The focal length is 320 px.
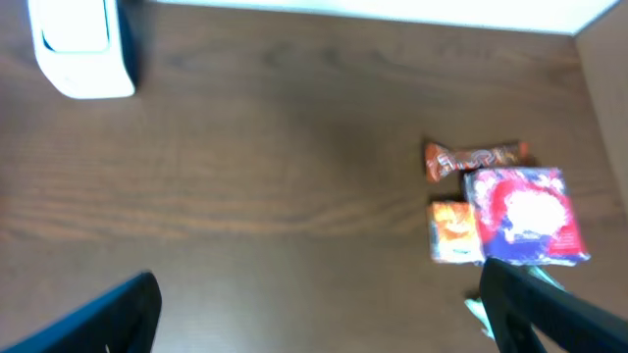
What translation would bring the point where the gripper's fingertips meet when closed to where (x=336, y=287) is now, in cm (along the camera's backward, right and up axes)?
(-30.3, 3.1, -10.6)

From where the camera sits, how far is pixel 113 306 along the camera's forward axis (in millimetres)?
73

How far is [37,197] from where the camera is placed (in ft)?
1.237

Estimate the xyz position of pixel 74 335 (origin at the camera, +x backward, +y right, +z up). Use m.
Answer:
(-0.061, -0.046, -0.031)

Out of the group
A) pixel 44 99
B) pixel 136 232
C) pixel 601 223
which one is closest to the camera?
pixel 136 232

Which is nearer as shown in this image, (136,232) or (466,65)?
(136,232)

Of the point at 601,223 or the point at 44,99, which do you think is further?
the point at 601,223

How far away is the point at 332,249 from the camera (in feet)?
1.346

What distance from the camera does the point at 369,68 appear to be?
493 mm

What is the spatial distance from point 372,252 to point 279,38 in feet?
1.121

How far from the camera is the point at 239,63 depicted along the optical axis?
0.463 meters

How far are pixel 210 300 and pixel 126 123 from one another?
0.253m

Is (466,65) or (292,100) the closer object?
(292,100)

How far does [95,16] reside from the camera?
0.365m

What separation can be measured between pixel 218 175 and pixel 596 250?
1.815 ft

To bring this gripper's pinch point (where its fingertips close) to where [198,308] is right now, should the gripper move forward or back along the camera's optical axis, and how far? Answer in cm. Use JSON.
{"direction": "forward", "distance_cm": 27.6}

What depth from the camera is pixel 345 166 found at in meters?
0.443

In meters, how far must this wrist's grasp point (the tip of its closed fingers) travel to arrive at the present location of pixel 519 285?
0.054

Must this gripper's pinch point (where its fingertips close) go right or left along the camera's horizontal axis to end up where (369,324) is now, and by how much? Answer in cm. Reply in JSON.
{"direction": "right", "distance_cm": 7.2}

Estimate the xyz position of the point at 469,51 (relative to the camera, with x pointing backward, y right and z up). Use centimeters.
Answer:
(-53.0, 26.6, 20.8)

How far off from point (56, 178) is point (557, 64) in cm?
78.7

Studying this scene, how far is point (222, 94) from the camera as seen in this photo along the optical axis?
17.55 inches

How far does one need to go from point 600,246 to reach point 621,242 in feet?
0.127

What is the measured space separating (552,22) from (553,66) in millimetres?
77

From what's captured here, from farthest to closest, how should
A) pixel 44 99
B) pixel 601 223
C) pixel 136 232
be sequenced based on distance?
pixel 601 223, pixel 44 99, pixel 136 232

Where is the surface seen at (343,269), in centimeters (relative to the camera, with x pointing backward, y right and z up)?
(-40.6, 4.2, -12.0)

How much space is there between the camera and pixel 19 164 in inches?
15.11
